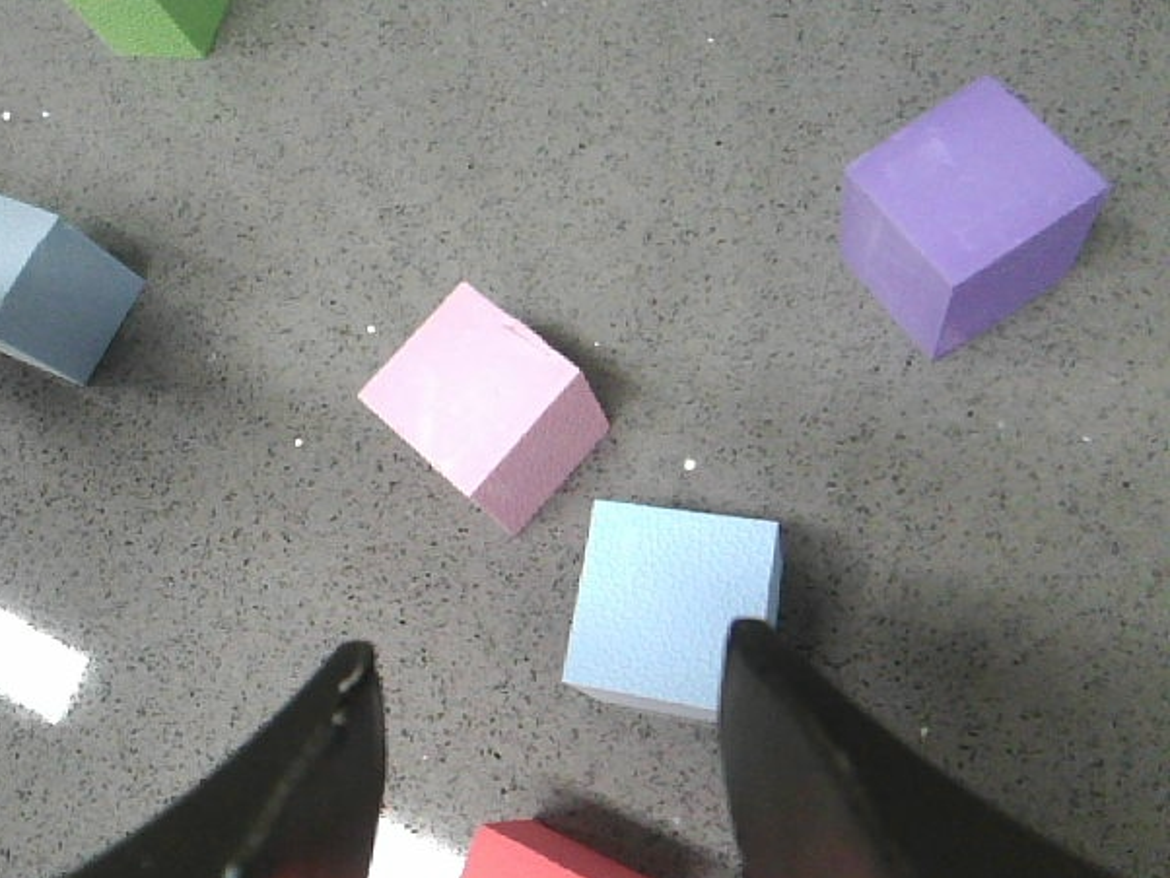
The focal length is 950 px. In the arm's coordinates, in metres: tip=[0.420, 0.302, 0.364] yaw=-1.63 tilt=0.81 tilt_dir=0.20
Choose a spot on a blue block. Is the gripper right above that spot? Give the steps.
Blue block: pixel (18, 278)
Spot straight below the gripper: (751, 811)
Error right in the picture ≈ -0.281 m
Error up in the picture ≈ 0.218 m
Picture right, in the arm's axes = (cos(yaw), sin(yaw)) = (cos(-1.63), sin(-1.63)) = (-0.059, -0.998)
Picture up, in the arm's axes = (-sin(yaw), cos(yaw)) = (0.998, -0.059)
Move = error right × picture right + error up × picture up = -0.281 × (-0.059, -0.998) + 0.218 × (0.998, -0.059) = (0.234, 0.268) m
New position = tip + move = (0.420, 0.302) + (0.234, 0.268) = (0.654, 0.570) m
Distance to move = √(0.234² + 0.268²) = 0.356 m
Lined up (within 0.02 m)? 0.356 ≥ 0.02, so no
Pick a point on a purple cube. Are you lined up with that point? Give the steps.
Purple cube: pixel (968, 212)
Spot straight below the gripper: (751, 811)
Error right in the picture ≈ 0.095 m
Error up in the picture ≈ 0.180 m
Picture right, in the arm's axes = (cos(yaw), sin(yaw)) = (cos(-1.63), sin(-1.63)) = (-0.059, -0.998)
Picture up, in the arm's axes = (-sin(yaw), cos(yaw)) = (0.998, -0.059)
Move = error right × picture right + error up × picture up = 0.095 × (-0.059, -0.998) + 0.180 × (0.998, -0.059) = (0.174, -0.105) m
New position = tip + move = (0.420, 0.302) + (0.174, -0.105) = (0.594, 0.197) m
Distance to move = √(0.174² + (-0.105)²) = 0.203 m
Lined up (within 0.02 m)? 0.203 ≥ 0.02, so no
